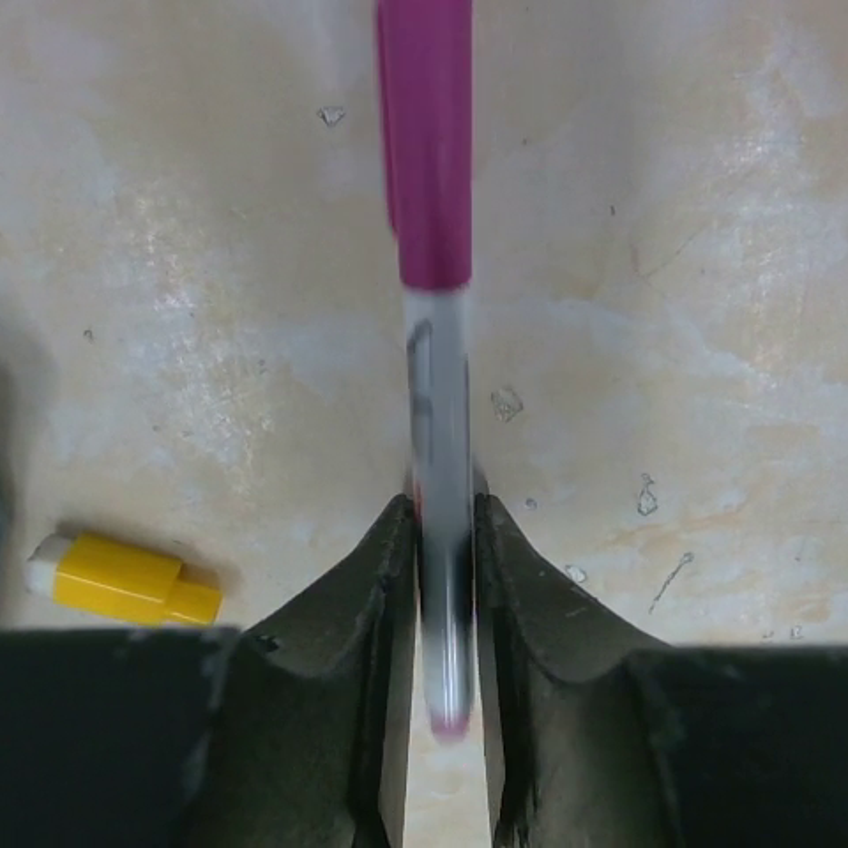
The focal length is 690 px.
Prompt: lateral delta fingertips to the yellow cap at pixel 106,578
A. left by 7.5 cm B. right by 7.5 cm
Response: A.

Prompt: How far across, left or right, is the magenta-capped pen from the jaws (centimeters)?
Response: Left by 0.5 cm.

Prompt: How much farther forward along the approach axis is the magenta-capped pen than the fingertips?
A. 3.1 cm B. 2.0 cm
Response: A.

